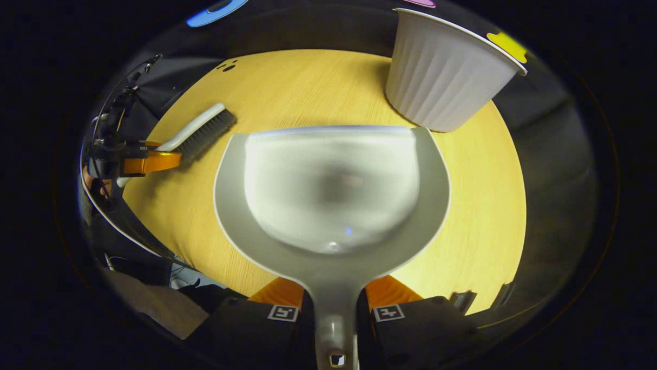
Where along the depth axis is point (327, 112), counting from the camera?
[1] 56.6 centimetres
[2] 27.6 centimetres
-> 2
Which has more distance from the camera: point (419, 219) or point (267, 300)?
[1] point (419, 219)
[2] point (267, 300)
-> 1
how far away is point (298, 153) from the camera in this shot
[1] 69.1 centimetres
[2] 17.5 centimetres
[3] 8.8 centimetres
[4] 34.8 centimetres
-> 2
